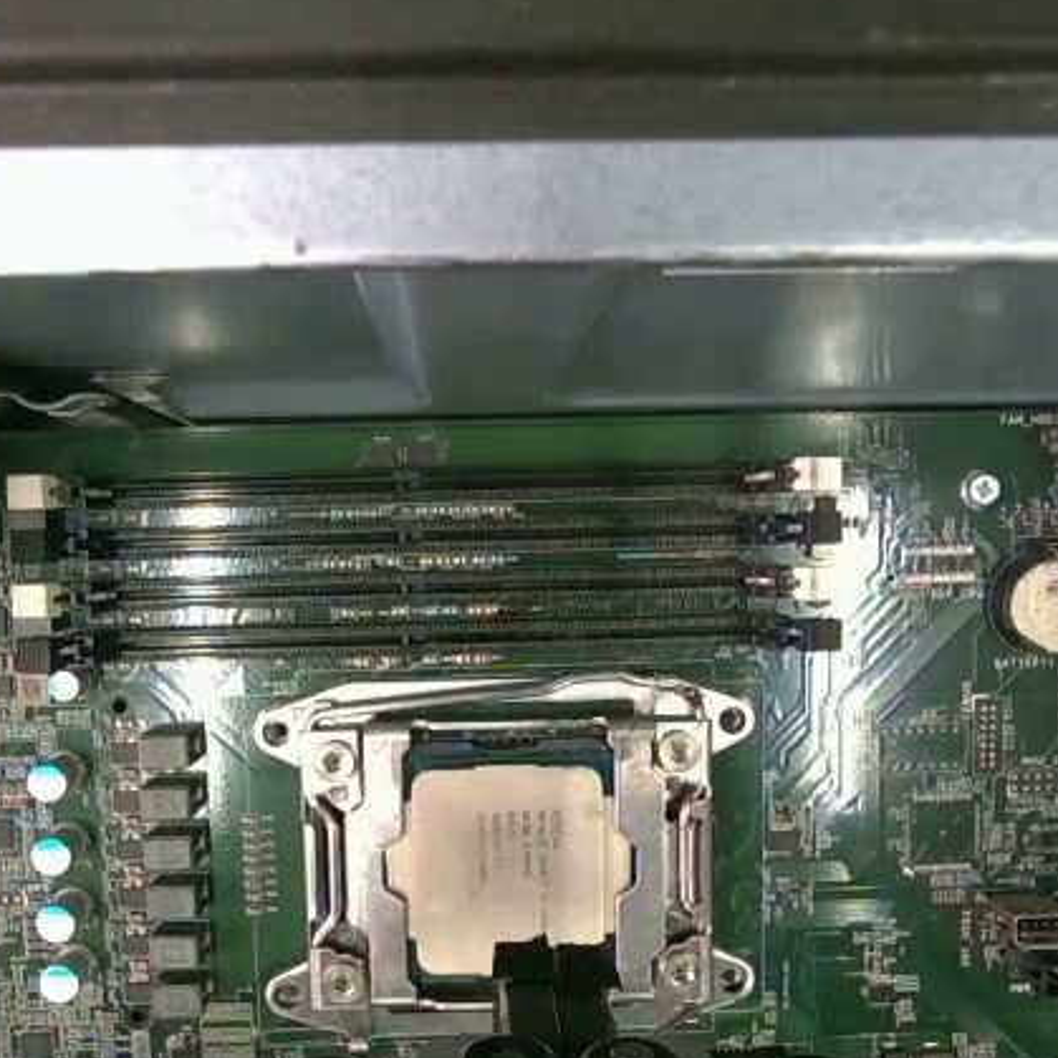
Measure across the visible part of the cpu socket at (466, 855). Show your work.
Actual size ~ 8.4 cm
Opposite edges: (307, 860), (711, 849)
Size in the image = sqrt((711 - 307)**2 + (860 - 849)**2) = 404 px
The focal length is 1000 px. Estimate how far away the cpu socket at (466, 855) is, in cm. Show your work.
Distance from the camera = focal length * actual size / size in the image = 1000 * 8.4 / 404 = 20.8 cm
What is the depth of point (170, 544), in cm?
20.4
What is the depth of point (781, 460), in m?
0.20
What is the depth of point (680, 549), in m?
0.21
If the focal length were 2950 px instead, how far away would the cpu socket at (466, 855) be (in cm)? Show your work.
Distance from the camera = focal length * actual size / size in the image = 2950 * 8.4 / 404 = 61.3 cm
